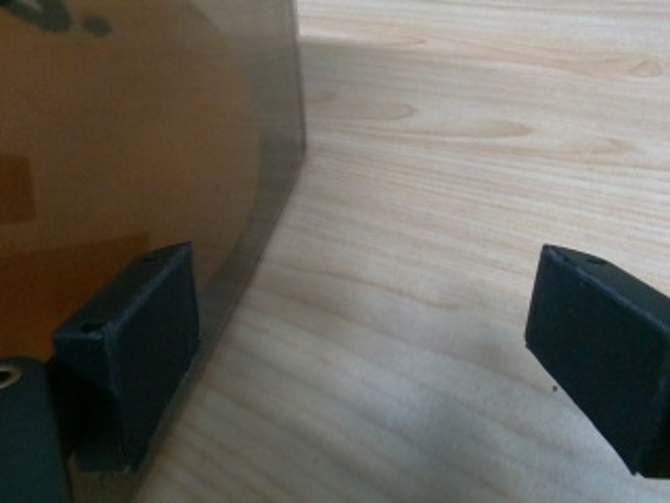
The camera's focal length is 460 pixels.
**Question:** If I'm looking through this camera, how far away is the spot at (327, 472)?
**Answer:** 11.6 cm.

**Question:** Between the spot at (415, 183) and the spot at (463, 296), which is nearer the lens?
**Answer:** The spot at (463, 296).

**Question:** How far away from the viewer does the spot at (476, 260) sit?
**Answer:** 15.2 cm.

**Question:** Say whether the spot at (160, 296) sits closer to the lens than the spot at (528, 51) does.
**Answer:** Yes.

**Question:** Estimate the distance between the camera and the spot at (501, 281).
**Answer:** 14.6 cm.

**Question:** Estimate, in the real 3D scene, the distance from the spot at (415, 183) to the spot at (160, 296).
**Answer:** 12.2 cm.

